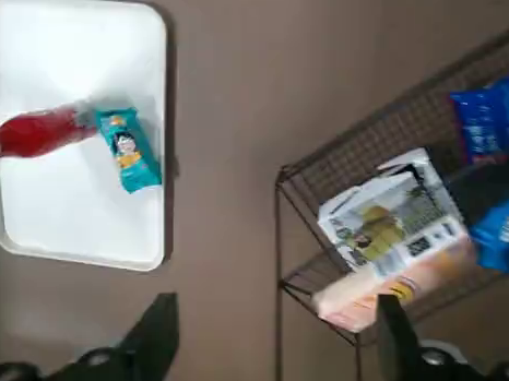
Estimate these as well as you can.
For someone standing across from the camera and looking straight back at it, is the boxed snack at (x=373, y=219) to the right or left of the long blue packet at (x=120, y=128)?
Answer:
left
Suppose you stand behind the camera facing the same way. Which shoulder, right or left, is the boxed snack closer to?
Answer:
right
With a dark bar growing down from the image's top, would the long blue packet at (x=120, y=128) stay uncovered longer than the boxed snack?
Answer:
no
